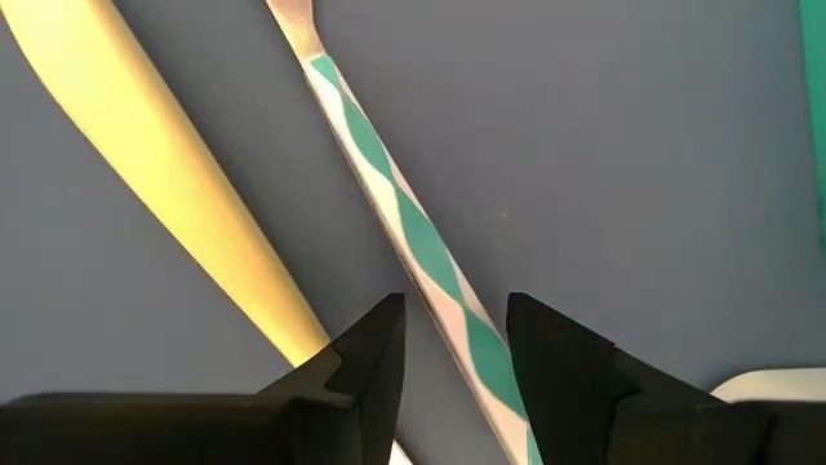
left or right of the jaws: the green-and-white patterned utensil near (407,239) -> left
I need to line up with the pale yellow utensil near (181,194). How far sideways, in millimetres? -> 61 mm to the left
